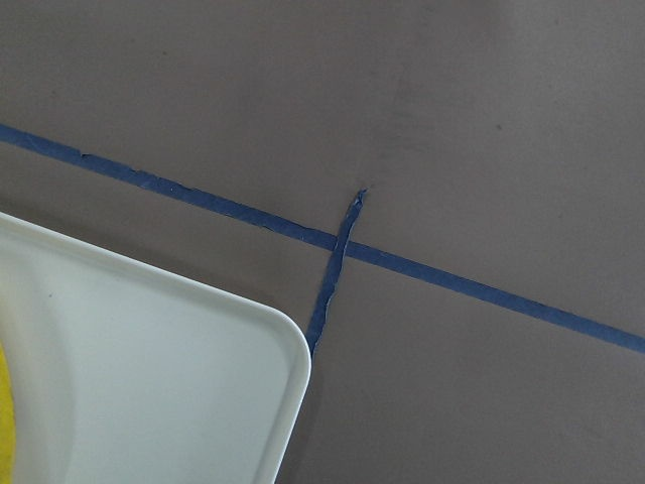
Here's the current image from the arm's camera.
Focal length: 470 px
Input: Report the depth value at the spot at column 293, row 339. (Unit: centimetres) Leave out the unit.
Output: 27.6
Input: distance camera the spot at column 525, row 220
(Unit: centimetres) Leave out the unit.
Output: 30.9
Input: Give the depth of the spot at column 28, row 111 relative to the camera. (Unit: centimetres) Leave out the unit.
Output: 28.3
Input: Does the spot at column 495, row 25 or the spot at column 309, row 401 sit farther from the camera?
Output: spot at column 495, row 25
